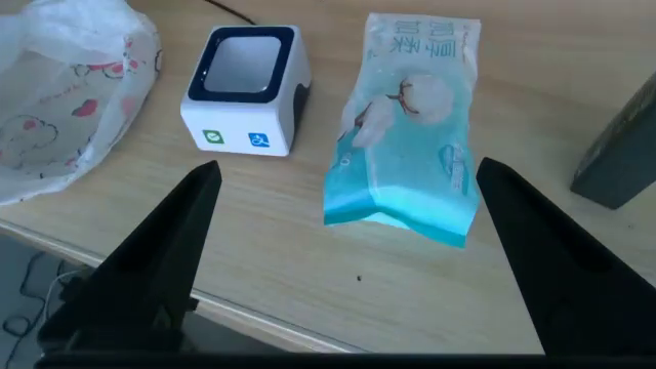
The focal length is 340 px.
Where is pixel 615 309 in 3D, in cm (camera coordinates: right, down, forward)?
(6.0, 2.6, 6.9)

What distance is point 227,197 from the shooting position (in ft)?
1.102

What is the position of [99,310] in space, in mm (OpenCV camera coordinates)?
(-45, 25, 65)

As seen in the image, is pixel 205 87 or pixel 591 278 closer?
pixel 591 278

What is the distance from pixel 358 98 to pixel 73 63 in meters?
0.423

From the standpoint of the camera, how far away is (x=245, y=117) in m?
0.283

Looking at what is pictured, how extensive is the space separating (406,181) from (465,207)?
4.0 cm

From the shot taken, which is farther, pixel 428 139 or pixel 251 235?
pixel 251 235

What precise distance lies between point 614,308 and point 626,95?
342 mm

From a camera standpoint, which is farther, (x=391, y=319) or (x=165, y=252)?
(x=391, y=319)

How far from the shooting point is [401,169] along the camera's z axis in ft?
0.718

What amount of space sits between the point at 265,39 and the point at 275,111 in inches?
3.37

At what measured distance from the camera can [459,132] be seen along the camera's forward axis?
0.745 ft

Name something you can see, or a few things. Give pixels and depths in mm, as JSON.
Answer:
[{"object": "scanner", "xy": [246, 87], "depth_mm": 297}, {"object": "pack", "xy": [404, 133], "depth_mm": 229}]

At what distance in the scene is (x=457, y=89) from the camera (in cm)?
24.7

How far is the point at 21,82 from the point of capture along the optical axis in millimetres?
446

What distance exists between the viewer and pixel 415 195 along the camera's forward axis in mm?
214

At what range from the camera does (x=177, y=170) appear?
356 mm
